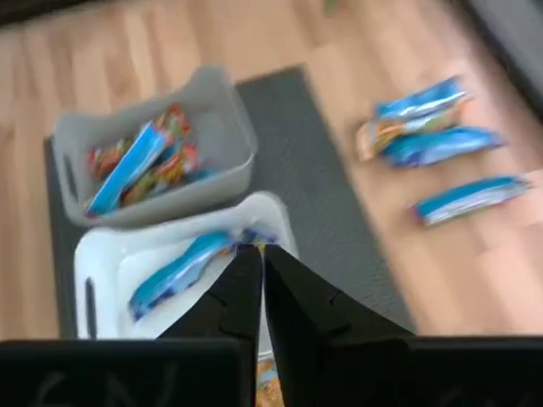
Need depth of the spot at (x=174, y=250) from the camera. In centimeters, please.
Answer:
39.9 centimeters.
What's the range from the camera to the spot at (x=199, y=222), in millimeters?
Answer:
Roughly 365 millimeters.
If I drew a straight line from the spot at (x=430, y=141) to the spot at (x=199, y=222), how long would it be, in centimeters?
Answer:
Just about 27.0 centimeters.
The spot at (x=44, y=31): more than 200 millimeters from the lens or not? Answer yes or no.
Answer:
yes
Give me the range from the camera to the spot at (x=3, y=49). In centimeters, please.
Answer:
51.2 centimeters.
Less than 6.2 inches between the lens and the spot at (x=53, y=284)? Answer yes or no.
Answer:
no
